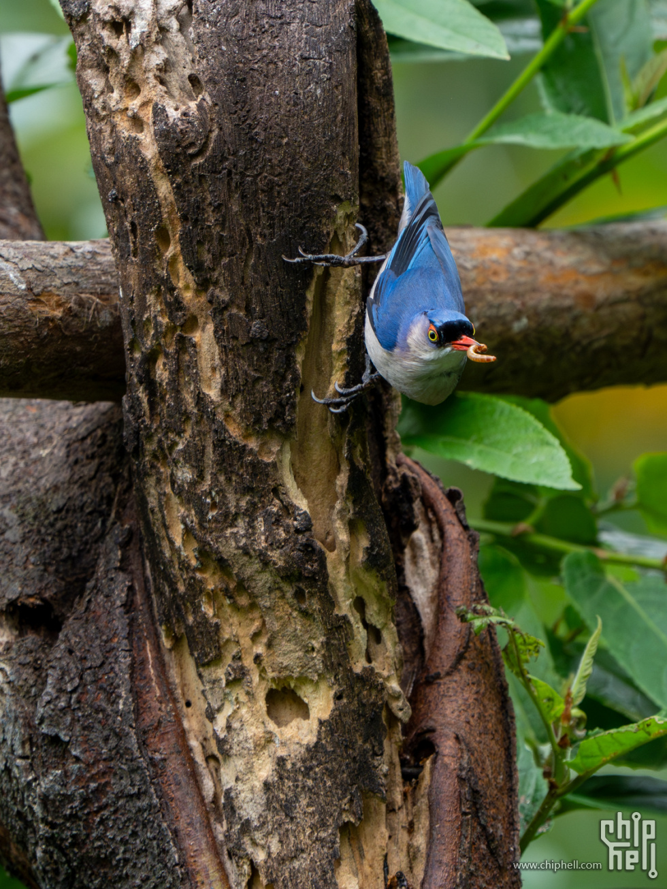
**Question:** What's nearer the camera in this picture, the spot at pixel [552, 287] or the spot at pixel [161, 37]?
**Answer:** the spot at pixel [161, 37]

**Question:** How much distance separates the camera from the blue nuthatch bird?
**Answer:** 47.0 centimetres

**Question:** How far away from the viewer does the spot at pixel [333, 596] sit?
**Answer:** 46.9 centimetres

